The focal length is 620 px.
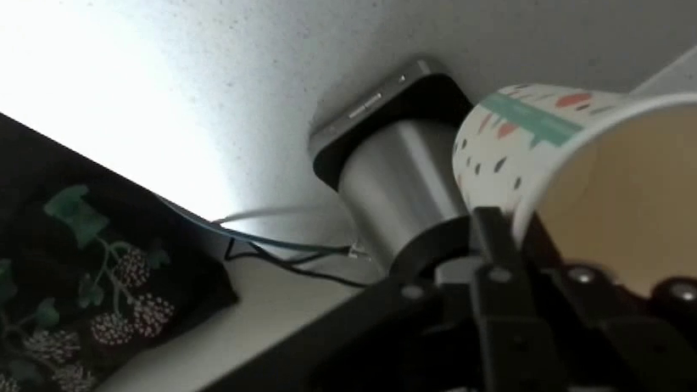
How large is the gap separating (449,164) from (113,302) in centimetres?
64.0

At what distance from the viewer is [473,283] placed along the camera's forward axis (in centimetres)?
12.4

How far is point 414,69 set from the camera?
616mm

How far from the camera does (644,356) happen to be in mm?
93

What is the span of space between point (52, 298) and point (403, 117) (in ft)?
2.34

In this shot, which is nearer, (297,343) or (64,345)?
(297,343)

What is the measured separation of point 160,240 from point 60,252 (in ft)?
0.54

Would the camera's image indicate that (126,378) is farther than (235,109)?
Yes

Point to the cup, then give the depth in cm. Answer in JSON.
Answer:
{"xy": [521, 138], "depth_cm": 18.9}

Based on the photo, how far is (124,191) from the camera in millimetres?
1042

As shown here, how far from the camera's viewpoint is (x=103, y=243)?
1019 mm

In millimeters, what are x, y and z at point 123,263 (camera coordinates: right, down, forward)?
(-352, 105, 1006)

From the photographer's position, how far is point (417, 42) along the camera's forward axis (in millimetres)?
614

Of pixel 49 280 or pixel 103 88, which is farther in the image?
pixel 49 280

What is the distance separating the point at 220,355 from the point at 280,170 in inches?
17.86

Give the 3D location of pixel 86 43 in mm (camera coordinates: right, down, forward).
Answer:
(-215, -126, 526)

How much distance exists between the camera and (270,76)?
1.955 feet

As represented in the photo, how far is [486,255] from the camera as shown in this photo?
0.14m
